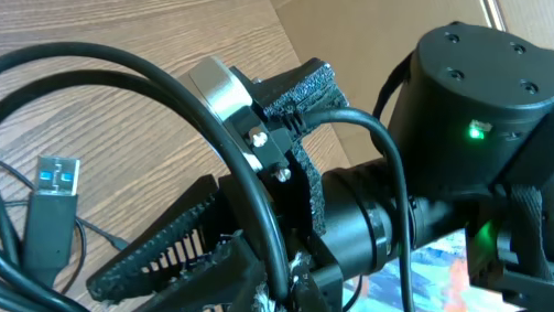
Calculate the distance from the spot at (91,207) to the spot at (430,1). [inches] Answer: approx. 29.2 in
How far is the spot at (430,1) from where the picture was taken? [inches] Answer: approx. 29.4 in
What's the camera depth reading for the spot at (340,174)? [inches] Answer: approx. 7.6 in
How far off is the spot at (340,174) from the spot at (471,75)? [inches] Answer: approx. 3.2 in
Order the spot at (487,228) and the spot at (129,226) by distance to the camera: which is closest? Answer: the spot at (487,228)
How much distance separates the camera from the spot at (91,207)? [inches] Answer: approx. 17.1 in
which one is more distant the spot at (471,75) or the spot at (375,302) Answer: the spot at (375,302)
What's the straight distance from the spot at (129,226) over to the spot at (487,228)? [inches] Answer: approx. 16.3 in
